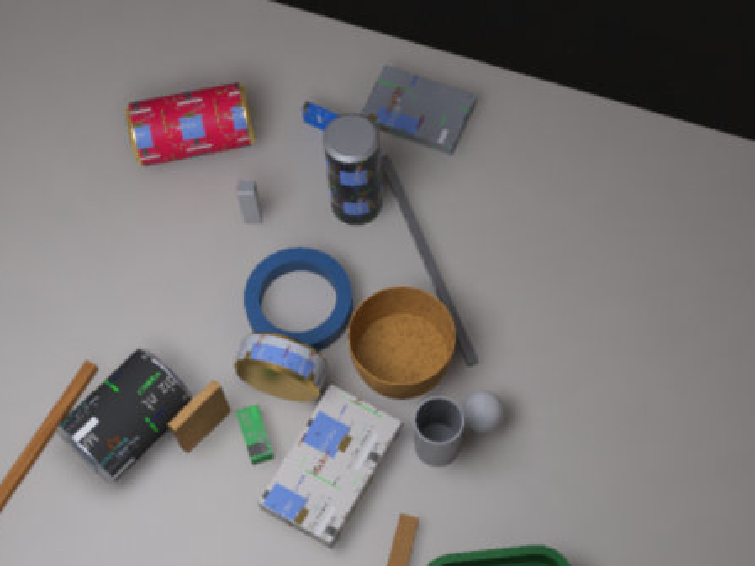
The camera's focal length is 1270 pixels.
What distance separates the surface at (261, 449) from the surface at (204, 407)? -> Around 2.8 inches
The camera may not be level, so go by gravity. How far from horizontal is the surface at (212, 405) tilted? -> Around 89 deg
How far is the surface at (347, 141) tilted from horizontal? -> Around 0 deg
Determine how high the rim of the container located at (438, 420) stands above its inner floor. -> Around 2.7 inches
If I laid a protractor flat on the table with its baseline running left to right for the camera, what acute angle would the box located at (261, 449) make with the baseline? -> Around 72 deg
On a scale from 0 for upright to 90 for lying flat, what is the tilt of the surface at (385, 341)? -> Around 90 deg
